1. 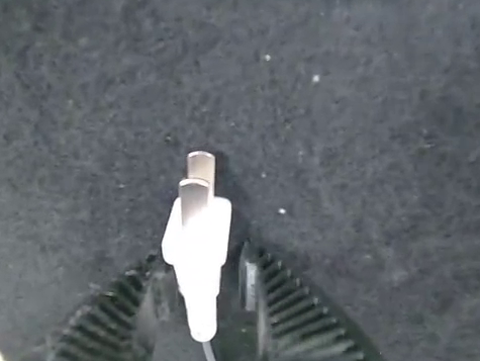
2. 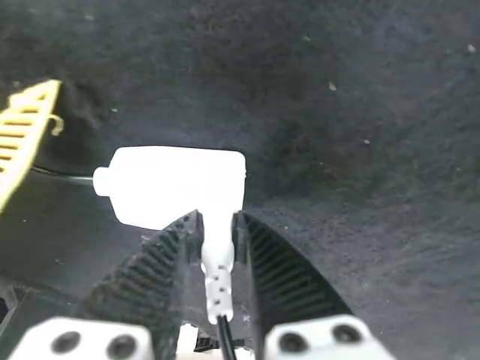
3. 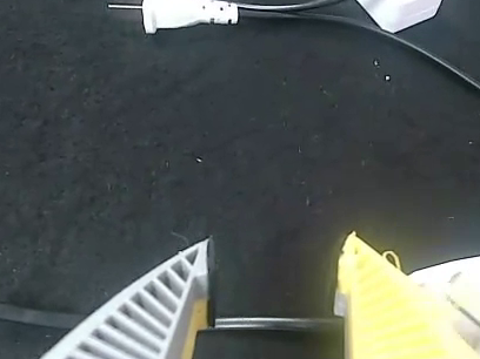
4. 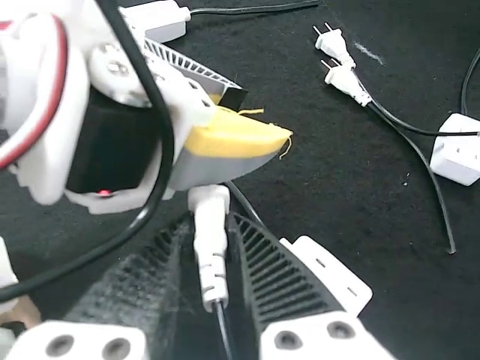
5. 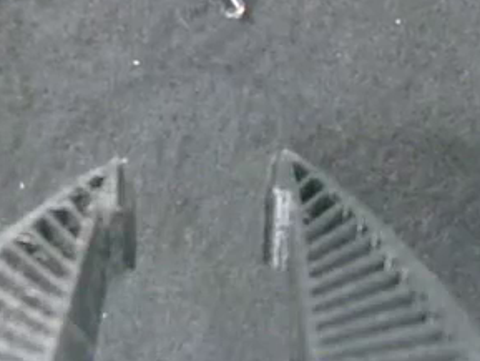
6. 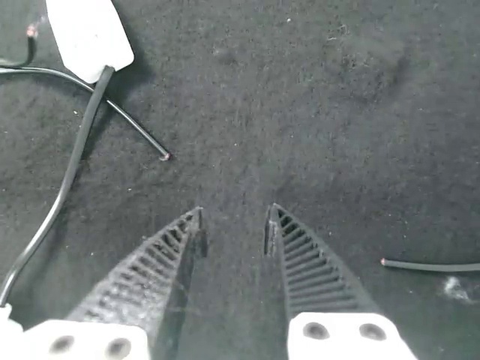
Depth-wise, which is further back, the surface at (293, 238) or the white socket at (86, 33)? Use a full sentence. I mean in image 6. Between the white socket at (86, 33) and the surface at (293, 238), the one that lies farther from the camera is the white socket at (86, 33).
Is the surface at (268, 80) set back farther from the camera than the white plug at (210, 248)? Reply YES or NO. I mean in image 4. YES
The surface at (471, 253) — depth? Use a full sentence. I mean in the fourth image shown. From where the picture was taken, the surface at (471, 253) is about 221 mm away.
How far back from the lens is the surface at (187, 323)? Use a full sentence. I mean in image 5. The camera sees the surface at (187, 323) at a depth of 167 mm.
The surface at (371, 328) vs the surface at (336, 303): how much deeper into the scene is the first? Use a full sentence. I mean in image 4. Along the optical axis, the surface at (371, 328) is offset behind the surface at (336, 303) by 112 mm.
